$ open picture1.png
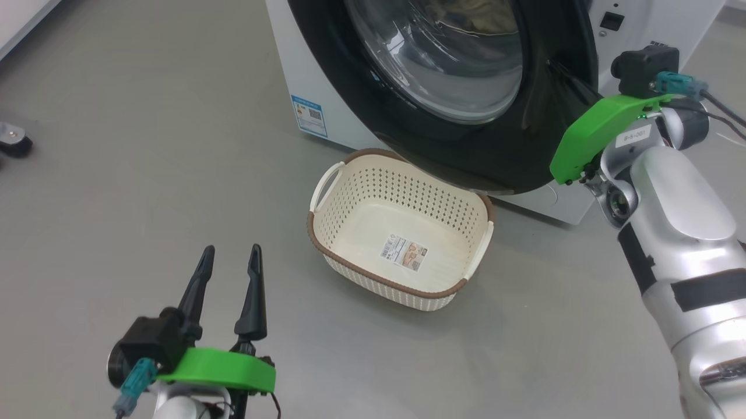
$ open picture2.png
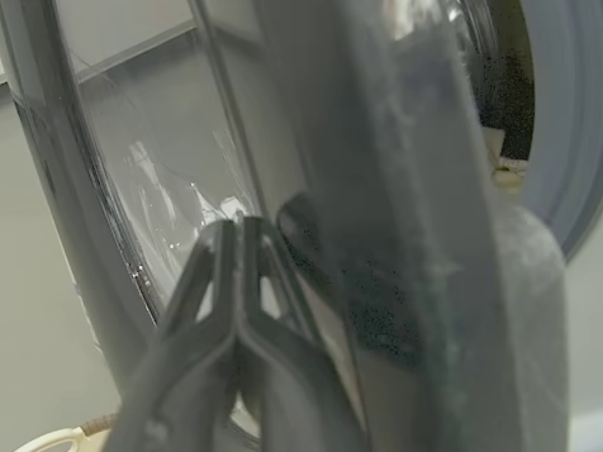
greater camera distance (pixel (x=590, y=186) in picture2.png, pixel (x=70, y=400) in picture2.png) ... Pixel (x=70, y=400) in picture2.png.
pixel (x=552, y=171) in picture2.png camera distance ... 256 mm.
